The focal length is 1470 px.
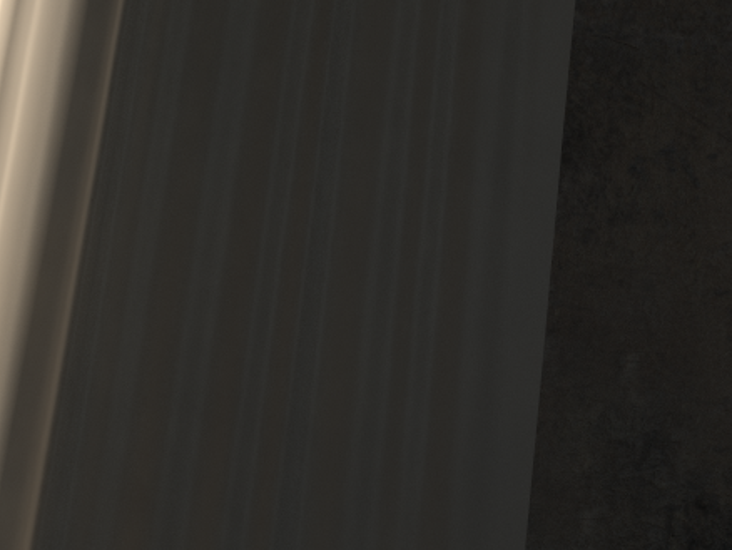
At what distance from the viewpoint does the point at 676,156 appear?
18.3 feet

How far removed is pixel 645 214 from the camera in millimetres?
5500

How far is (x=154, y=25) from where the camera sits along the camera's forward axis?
5.47 metres

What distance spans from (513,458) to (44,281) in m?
1.71

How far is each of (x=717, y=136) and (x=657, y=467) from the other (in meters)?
1.33

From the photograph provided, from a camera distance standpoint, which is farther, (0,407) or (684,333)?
(684,333)

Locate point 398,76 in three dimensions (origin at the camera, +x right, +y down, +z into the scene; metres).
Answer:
(0.12, -0.71, 5.43)

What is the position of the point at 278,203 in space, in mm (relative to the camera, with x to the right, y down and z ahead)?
(-300, -246, 5248)

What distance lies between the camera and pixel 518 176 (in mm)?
5373

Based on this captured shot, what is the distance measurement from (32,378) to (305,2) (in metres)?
1.67

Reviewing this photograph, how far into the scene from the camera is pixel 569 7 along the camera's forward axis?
18.3 feet

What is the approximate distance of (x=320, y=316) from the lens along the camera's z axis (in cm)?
517

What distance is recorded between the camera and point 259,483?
4.96m

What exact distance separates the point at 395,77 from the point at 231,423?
1405 mm

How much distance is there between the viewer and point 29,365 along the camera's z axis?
200 inches

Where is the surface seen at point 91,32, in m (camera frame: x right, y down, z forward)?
(-0.96, -0.85, 5.47)

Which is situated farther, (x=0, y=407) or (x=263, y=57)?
(x=263, y=57)

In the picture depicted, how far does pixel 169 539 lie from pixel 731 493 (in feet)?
6.53

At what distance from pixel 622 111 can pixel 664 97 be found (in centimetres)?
18

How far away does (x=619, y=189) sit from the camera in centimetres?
553
